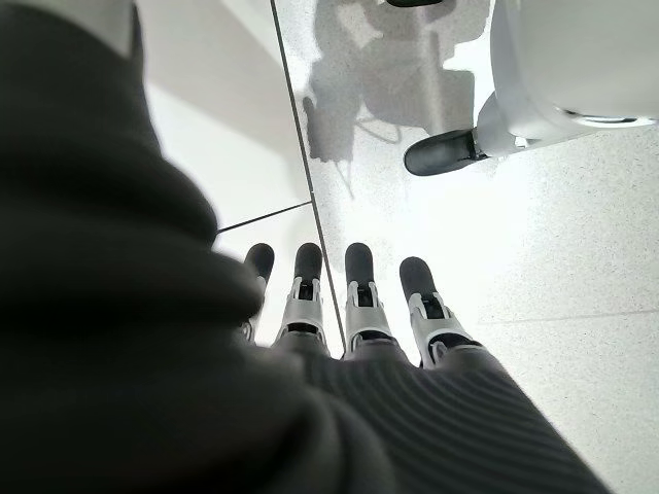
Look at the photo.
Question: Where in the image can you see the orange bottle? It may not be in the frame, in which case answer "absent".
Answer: absent

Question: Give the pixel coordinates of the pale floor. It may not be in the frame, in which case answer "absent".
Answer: (x=556, y=258)

